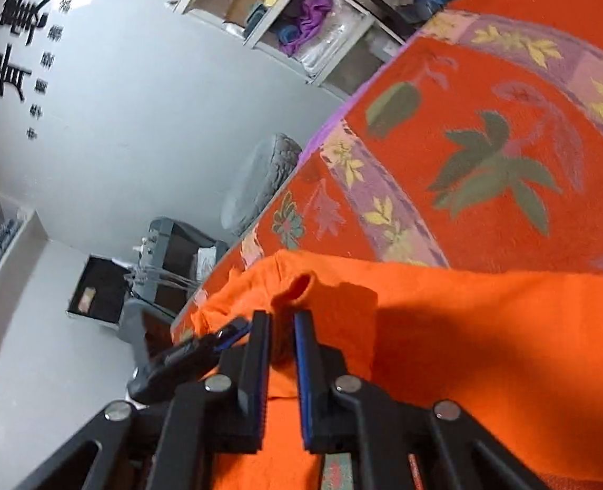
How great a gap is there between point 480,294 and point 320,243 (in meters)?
0.17

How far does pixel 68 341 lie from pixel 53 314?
6.53 inches

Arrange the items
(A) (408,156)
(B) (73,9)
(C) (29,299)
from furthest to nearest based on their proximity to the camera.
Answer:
(C) (29,299) > (B) (73,9) > (A) (408,156)

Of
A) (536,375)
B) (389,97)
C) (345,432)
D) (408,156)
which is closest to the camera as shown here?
(345,432)

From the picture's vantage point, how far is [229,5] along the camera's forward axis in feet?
2.61

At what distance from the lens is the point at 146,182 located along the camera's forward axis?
4.272 ft

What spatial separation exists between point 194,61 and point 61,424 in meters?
1.64

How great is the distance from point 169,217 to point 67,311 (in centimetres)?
68.2

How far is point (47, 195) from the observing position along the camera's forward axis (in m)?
1.28

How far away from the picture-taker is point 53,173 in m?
1.20

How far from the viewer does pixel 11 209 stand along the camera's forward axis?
1252mm

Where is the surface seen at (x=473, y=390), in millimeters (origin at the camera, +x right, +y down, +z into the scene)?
(82, 68, 125)

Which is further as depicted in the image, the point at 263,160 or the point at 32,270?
the point at 32,270

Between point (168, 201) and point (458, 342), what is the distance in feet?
4.72

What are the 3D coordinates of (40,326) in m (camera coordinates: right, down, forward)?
(-1.289, 0.420, 1.184)

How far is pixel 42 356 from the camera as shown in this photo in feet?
3.65

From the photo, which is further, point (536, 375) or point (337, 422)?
point (536, 375)

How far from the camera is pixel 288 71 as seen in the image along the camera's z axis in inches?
40.89

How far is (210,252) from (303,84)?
85.0 cm

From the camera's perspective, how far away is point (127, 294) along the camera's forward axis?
1.11m

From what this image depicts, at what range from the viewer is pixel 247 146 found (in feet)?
4.05

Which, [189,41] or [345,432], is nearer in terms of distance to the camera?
[345,432]

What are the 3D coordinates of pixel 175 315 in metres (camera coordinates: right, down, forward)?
(-0.483, 0.276, 1.160)
